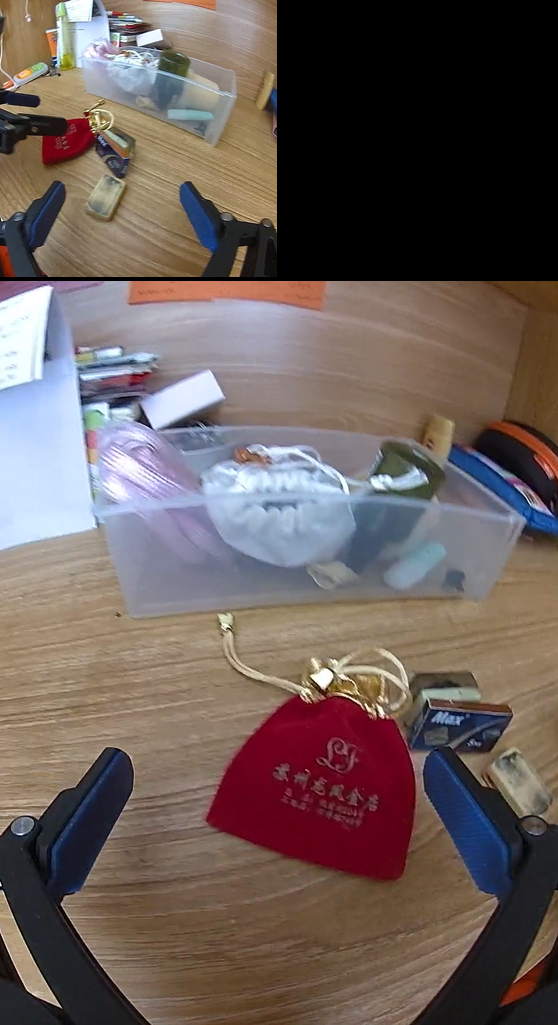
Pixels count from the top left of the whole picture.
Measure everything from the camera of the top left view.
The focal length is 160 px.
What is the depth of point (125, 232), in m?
0.116
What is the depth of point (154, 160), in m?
0.175
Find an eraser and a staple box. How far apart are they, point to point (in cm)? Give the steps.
Eraser: pixel (106, 200), depth ≈ 12.8 cm
Staple box: pixel (115, 156), depth ≈ 15.3 cm
Offset in the image plane ≈ 3.7 cm
Depth offset = 15.3 − 12.8 = 2.5 cm
Straight-line distance = √(offset in the image plane² + depth offset²) = √(3.7² + 2.5²) = 4.5 cm
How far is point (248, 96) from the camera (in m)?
0.320
